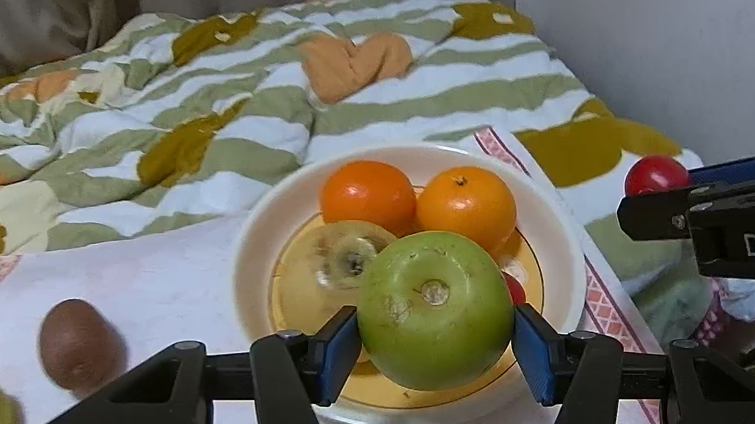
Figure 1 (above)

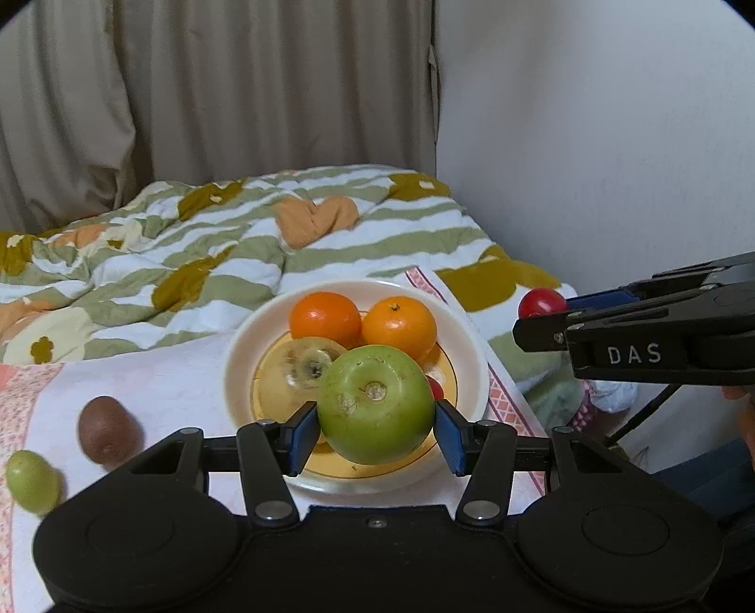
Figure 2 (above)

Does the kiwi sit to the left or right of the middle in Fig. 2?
left
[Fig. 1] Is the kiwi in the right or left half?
left
